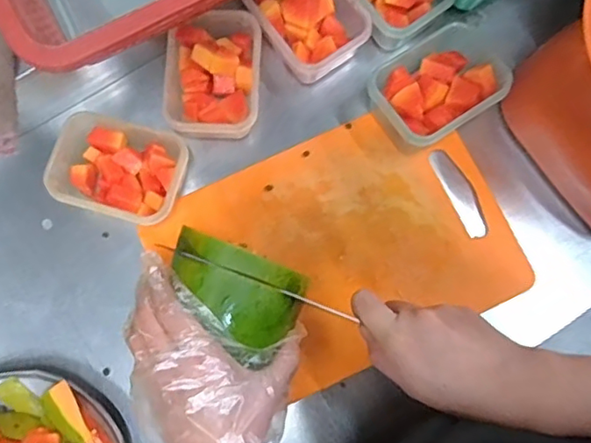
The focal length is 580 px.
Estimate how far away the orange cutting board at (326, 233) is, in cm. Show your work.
Opposite edges: (139, 228), (534, 280)
Physical size ≈ 34.7 cm
Apparent size = sqrt((534 - 139)^2 + (280 - 228)^2) = 398 px
Distance from the camera = focal length * physical size / apparent size = 580 * 34.7 / 398 = 50.6 cm
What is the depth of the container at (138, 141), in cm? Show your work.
Opposite edges: (52, 149), (182, 185)
Physical size ≈ 11.7 cm
Apparent size = sqrt((182 - 52)^2 + (185 - 149)^2) = 135 px
Distance from the camera = focal length * physical size / apparent size = 580 * 11.7 / 135 = 50.3 cm
